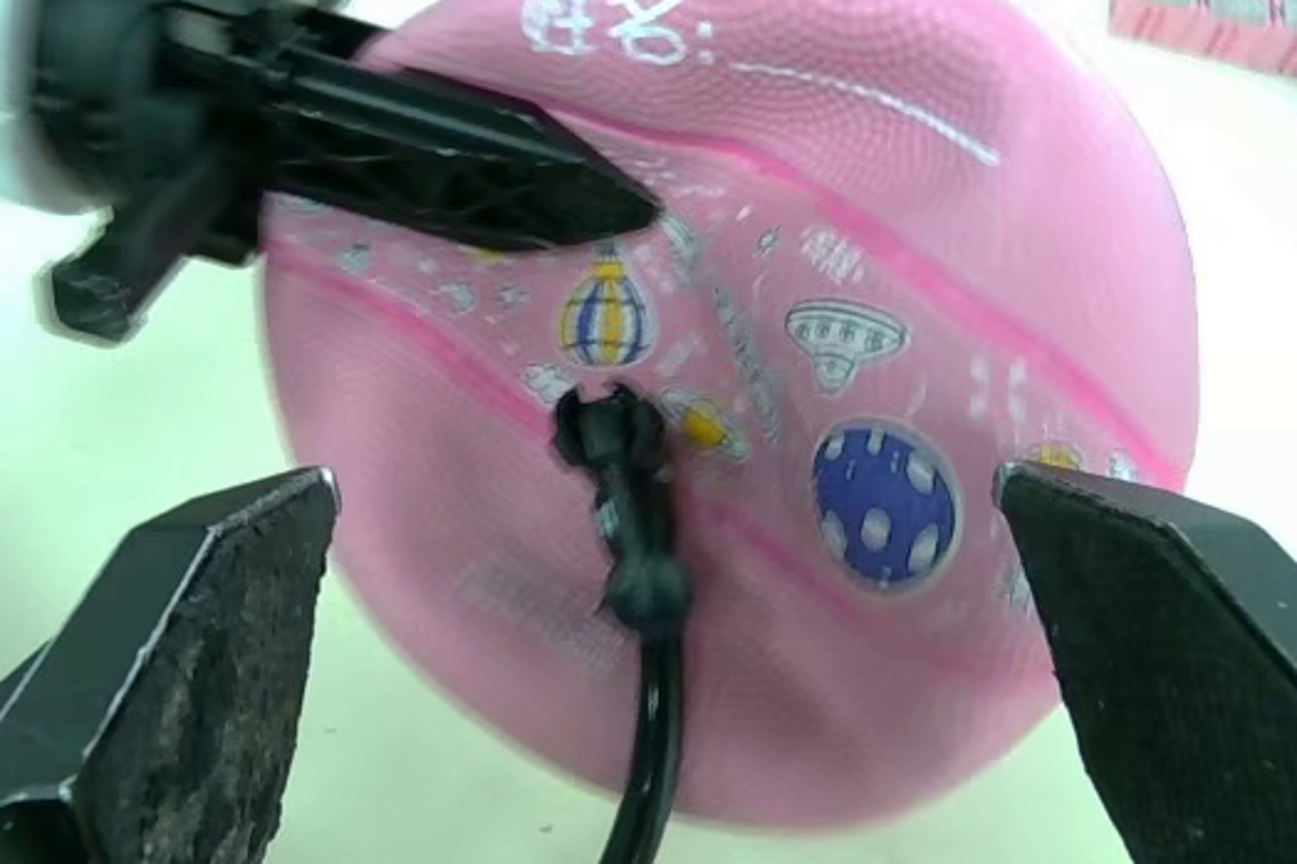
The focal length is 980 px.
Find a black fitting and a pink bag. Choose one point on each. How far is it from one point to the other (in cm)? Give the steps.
Black fitting: pixel (610, 436), depth ≈ 17.0 cm
Pink bag: pixel (912, 280), depth ≈ 15.6 cm
Gap across the image ≈ 5.4 cm
Depth gap = 17.0 - 15.6 = 1.4 cm
Total distance = √(gap across the image² + depth gap²) = √(5.4² + 1.4²) = 5.6 cm
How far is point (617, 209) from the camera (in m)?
0.18
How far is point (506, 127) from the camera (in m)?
0.17
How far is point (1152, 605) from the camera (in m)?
0.08
